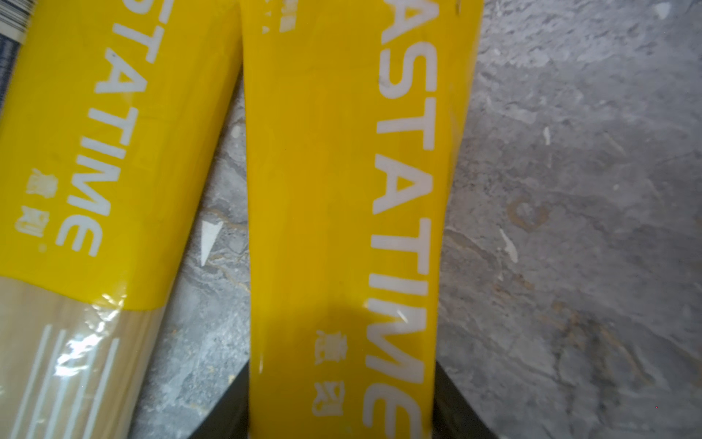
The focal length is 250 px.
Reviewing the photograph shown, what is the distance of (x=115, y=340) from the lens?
0.302 feet

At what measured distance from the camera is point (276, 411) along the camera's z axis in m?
0.07

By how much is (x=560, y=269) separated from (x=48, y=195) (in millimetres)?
191

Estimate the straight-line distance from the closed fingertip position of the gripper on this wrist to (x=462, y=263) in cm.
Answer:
6.1

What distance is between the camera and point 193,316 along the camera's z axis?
0.352 ft

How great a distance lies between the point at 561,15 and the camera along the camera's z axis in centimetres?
9.5

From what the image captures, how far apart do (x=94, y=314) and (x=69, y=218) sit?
3.4 centimetres

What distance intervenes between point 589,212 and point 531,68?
56 mm

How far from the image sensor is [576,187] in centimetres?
9.2

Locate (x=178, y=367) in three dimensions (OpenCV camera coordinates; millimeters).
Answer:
(-68, 63, 108)

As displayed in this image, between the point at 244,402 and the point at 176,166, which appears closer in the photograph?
the point at 244,402

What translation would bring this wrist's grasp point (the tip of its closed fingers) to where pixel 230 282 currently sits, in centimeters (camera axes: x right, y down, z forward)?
(-4.3, -2.3, 1.1)

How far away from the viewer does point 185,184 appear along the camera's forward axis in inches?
3.81

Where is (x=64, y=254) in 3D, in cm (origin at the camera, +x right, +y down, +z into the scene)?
(-9.8, 1.3, 8.9)

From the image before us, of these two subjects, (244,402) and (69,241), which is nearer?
(244,402)

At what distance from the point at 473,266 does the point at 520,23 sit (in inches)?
3.61

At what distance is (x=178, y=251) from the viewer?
101 mm

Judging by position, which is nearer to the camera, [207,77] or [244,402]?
[244,402]

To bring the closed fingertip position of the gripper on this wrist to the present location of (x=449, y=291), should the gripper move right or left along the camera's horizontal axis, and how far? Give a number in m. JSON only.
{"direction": "right", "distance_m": 0.047}

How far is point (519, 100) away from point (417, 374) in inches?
3.97

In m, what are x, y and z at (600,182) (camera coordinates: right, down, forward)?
(0.100, -0.011, 0.091)

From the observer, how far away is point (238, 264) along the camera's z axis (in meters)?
0.10

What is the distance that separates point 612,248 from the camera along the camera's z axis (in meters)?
0.09

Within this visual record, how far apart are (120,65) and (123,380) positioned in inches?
4.39

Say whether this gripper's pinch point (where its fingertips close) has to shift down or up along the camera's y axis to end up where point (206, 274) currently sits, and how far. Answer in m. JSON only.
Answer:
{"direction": "up", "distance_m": 0.026}
